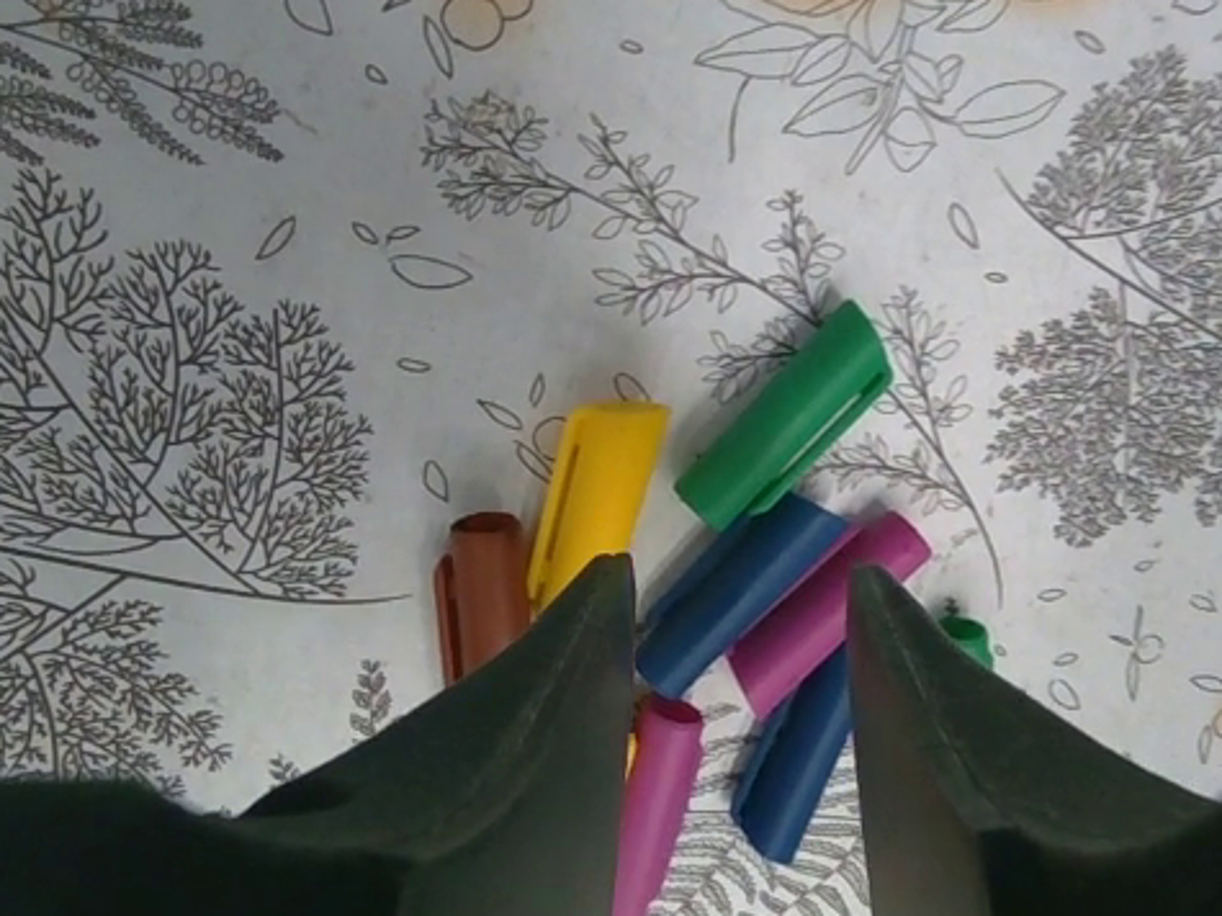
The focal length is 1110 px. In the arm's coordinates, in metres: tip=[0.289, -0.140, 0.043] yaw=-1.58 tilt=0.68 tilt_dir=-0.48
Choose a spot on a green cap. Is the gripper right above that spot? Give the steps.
Green cap: at (829, 382)
Where the gripper would land: (684, 514)
Offset right in the picture ≈ 0.024 m
Offset up in the picture ≈ 0.021 m
Picture right, in the arm's axes = (cos(yaw), sin(yaw)) = (cos(-1.58), sin(-1.58)) = (-0.009, -1.000)
Picture up, in the arm's axes = (-sin(yaw), cos(yaw)) = (1.000, -0.009)
Move = offset right · picture right + offset up · picture up = 0.024 · (-0.009, -1.000) + 0.021 · (1.000, -0.009) = (0.021, -0.024) m
New position = tip + move = (0.289, -0.140) + (0.021, -0.024) = (0.310, -0.164) m
Length of the move = √(0.021² + (-0.024)²) = 0.032 m
Lined up (within 0.02 m)? 0.032 ≥ 0.02, so no
